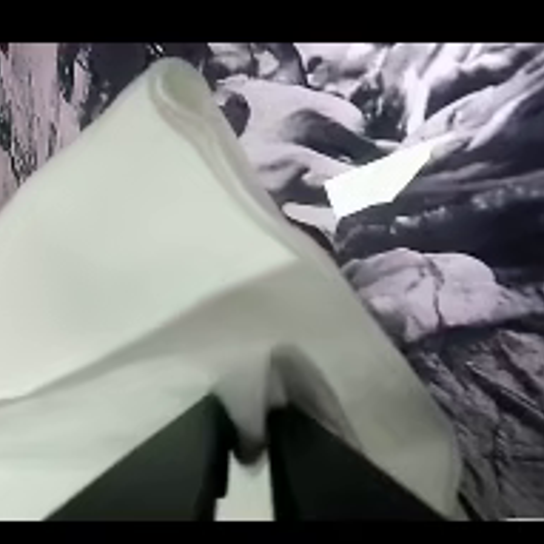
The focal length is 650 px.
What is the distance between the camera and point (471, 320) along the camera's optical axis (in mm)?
176

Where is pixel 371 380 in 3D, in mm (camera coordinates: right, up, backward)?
(30, -32, -195)

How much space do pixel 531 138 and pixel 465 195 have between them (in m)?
0.02

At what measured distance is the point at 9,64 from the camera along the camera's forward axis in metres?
0.22

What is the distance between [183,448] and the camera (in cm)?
12.2

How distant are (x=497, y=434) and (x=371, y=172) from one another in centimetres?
8.3

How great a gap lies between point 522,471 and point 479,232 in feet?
0.24

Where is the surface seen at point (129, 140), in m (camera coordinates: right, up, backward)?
(-0.044, 0.040, -0.203)

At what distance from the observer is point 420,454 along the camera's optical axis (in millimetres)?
201

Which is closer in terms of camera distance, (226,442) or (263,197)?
(226,442)

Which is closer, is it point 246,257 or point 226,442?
point 226,442

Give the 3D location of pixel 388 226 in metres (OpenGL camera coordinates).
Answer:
(0.031, 0.012, -0.176)

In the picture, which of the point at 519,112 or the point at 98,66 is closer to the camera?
the point at 519,112

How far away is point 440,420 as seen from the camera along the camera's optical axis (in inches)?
7.74

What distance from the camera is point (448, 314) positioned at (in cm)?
17.9

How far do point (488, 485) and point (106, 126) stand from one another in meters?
0.16

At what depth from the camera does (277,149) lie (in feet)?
0.60

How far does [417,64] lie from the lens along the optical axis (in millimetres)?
154

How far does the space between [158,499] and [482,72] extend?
11.2 cm

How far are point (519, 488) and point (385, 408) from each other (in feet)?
0.14

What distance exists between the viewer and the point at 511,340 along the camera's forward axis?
0.17 meters
